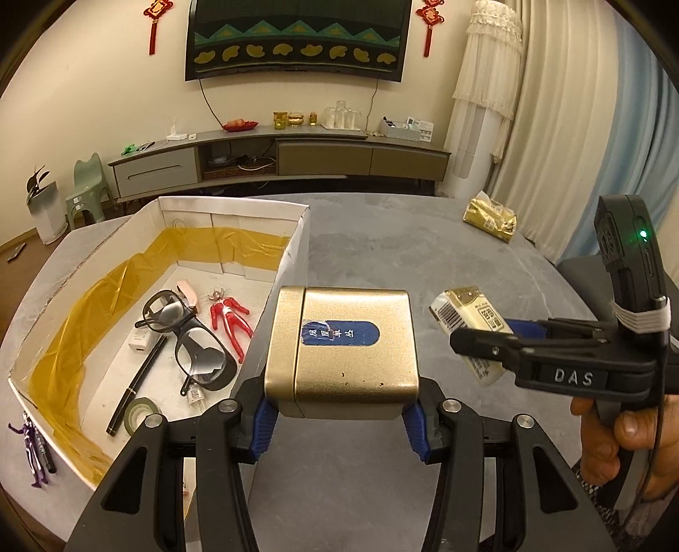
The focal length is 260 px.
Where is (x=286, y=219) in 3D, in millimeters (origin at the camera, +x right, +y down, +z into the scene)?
(-61, -78, 288)

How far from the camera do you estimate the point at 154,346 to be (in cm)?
24.8

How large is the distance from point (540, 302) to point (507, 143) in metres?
1.777

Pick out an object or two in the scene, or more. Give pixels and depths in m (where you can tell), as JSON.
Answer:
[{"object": "gold tin", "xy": [341, 352], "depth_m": 0.084}, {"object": "table", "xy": [403, 246], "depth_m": 0.459}, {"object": "white box", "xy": [293, 259], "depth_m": 0.222}, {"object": "gold foil packet", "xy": [489, 216], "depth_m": 0.538}, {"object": "pen", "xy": [136, 384], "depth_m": 0.206}, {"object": "tape roll", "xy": [141, 414]}]

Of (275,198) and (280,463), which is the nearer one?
(280,463)

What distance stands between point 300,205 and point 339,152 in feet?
4.421

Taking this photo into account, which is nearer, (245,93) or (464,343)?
(464,343)

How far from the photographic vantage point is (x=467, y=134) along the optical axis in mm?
1445

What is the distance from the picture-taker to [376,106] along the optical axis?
5.079 feet

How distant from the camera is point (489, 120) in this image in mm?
1310

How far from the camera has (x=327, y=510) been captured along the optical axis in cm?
16.1

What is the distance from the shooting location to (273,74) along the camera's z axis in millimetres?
1234

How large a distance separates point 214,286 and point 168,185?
1.441 m

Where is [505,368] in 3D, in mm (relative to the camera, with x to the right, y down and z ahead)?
(98, 48, 127)

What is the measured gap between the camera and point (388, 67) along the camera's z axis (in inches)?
49.69

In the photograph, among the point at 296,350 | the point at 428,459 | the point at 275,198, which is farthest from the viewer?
the point at 275,198

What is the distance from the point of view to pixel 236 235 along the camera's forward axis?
31.0 cm

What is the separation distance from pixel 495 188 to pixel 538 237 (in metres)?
0.514
